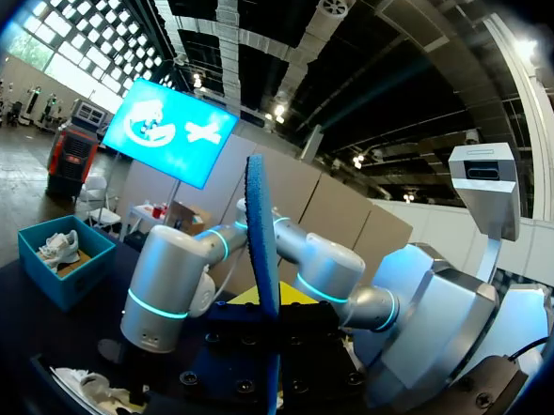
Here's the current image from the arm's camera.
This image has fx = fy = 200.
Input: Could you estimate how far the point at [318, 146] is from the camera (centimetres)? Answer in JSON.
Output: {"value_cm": 786}
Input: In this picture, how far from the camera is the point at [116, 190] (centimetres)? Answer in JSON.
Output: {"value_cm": 355}
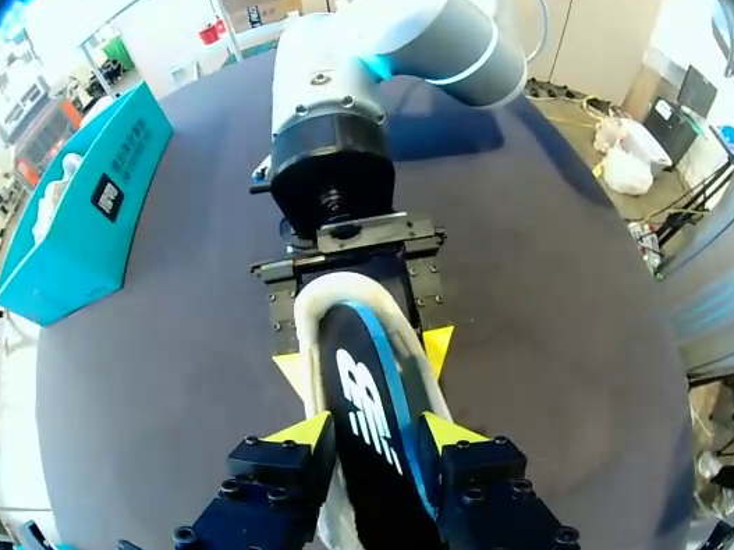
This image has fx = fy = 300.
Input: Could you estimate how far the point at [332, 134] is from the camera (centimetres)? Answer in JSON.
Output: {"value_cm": 13}
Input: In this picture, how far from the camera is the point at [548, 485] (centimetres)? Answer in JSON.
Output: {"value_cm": 16}
